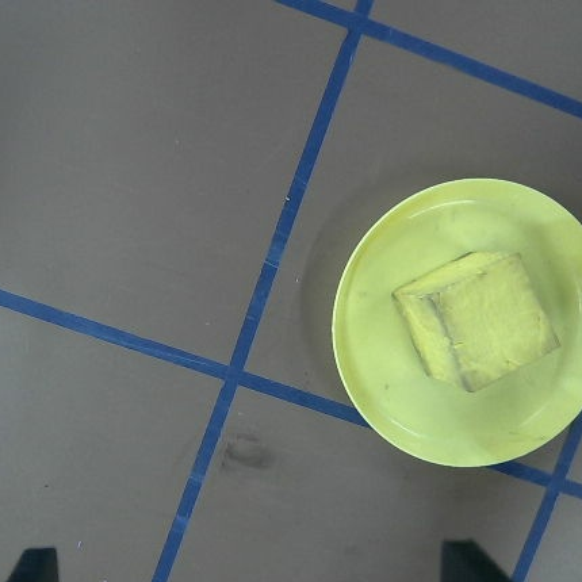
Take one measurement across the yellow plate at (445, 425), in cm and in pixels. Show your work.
Actual size ≈ 18.4 cm
Opposite edges: (473, 179), (473, 464)
Size in the image = 464 - 179 = 285 px
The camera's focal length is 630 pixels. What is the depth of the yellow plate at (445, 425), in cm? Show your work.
Depth = focal length × actual size / size in the image = 630 × 18.4 / 285 = 40.7 cm
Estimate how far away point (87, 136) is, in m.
0.393
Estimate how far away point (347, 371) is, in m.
0.402
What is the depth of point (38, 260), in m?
0.399
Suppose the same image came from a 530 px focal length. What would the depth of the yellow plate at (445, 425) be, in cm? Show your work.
Depth = focal length × actual size / size in the image = 530 × 18.4 / 285 = 34.2 cm
